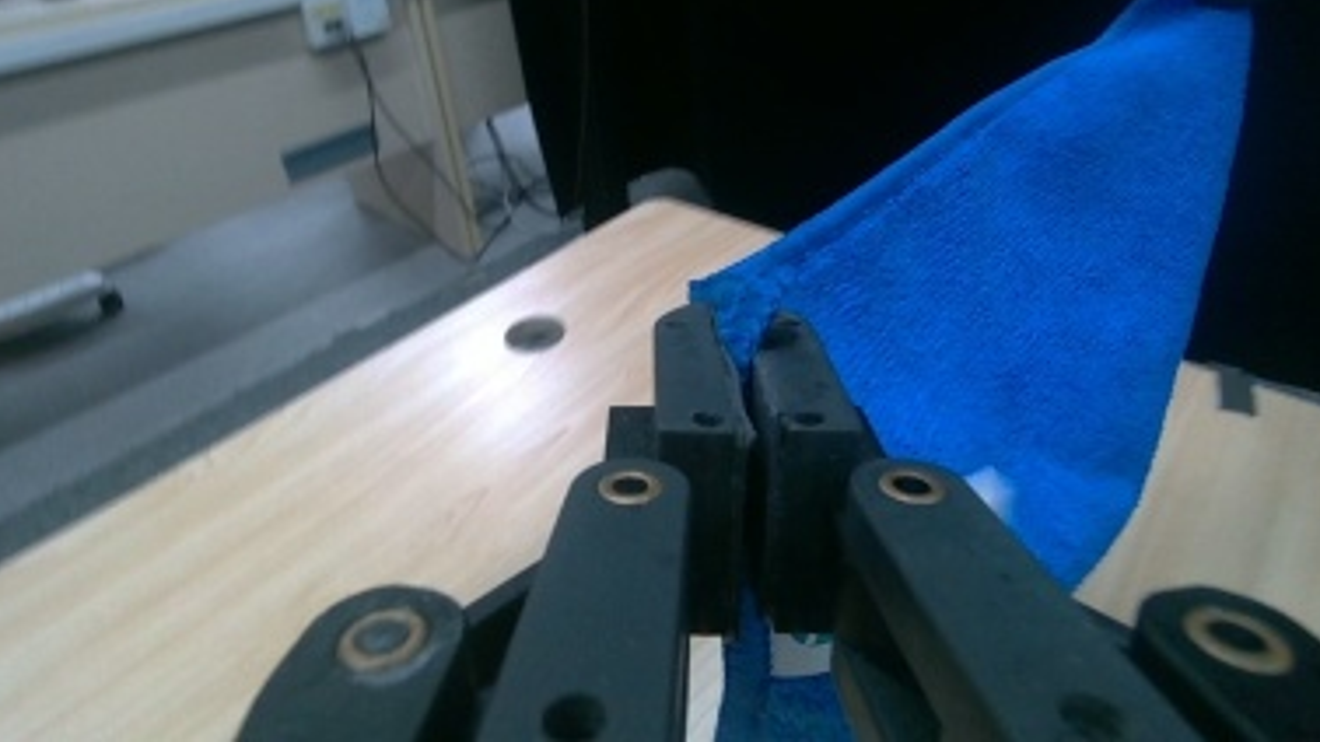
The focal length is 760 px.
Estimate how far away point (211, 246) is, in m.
2.064
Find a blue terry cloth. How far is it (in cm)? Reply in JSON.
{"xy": [989, 278], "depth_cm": 18.3}
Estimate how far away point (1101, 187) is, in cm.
20.0
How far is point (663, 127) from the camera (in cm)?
171.7
